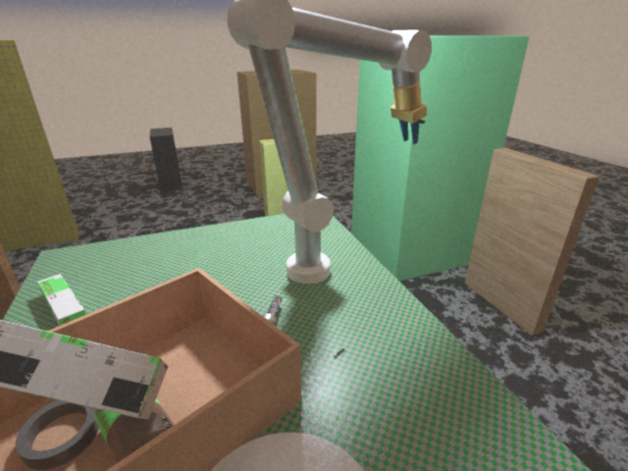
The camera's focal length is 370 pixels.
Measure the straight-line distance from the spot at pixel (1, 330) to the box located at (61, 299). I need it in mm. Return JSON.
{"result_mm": 375}
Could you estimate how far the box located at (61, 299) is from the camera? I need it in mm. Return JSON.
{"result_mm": 783}
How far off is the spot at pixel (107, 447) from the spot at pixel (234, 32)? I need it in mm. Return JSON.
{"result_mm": 686}
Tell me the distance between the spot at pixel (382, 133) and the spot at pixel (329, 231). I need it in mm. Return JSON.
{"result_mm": 964}
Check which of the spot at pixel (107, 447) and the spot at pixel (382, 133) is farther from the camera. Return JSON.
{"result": "spot at pixel (382, 133)"}
